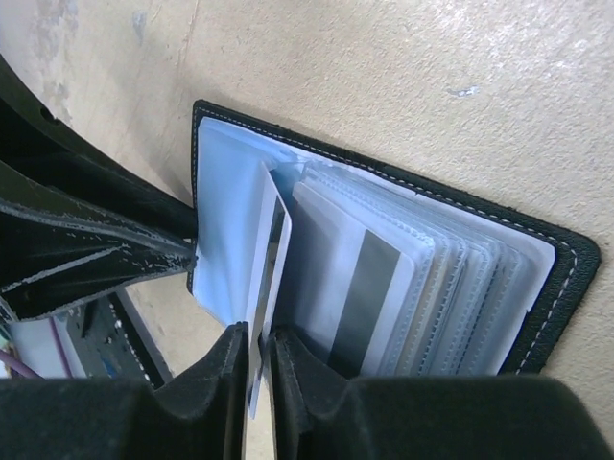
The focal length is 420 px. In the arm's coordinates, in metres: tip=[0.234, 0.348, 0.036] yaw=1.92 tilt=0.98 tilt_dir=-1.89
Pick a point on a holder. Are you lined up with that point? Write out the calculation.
Holder: pixel (552, 278)
Spot straight below the gripper: (258, 337)
Gap right in the image: about 0.079 m
Gap up in the image: about 0.034 m
Image right, in the arm's axes = (cos(yaw), sin(yaw)) = (cos(1.92), sin(1.92)) = (-0.342, 0.940)
Image up, in the arm's axes = (-sin(yaw), cos(yaw)) = (-0.940, -0.342)
Move = gap right * image right + gap up * image up = 0.079 * (-0.342, 0.940) + 0.034 * (-0.940, -0.342) = (-0.059, 0.063) m
New position = tip + move = (0.234, 0.348) + (-0.059, 0.063) = (0.175, 0.411) m
Length of the move = sqrt((-0.059)^2 + 0.063^2) = 0.086 m
Lined up (within 0.02 m)? 0.086 >= 0.02, so no
